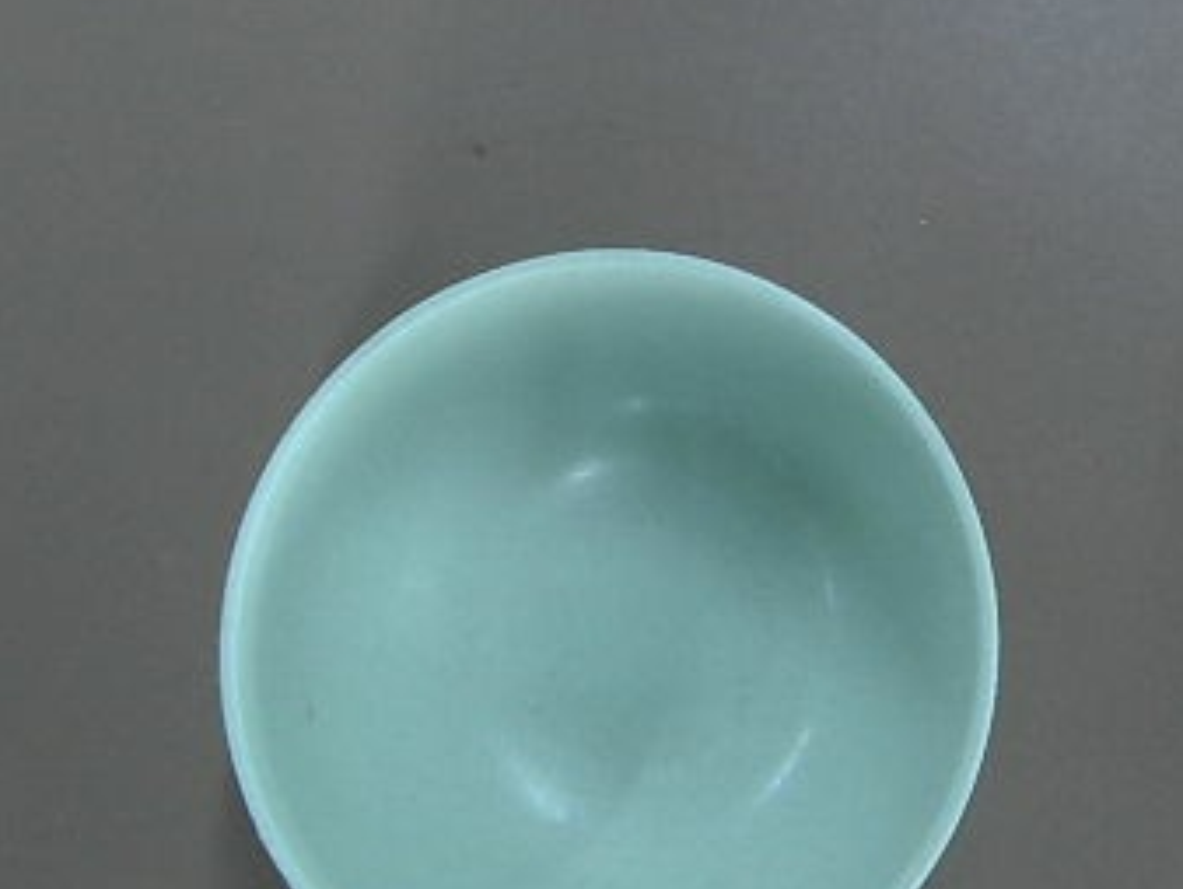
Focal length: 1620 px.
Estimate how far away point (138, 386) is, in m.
0.347
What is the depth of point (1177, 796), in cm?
32.6
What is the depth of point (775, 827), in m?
0.310
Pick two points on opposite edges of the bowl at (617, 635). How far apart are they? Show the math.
True size ≈ 13.4 cm
Edges: (222, 651), (995, 651)
Size in the image = 995 − 222 = 773 px
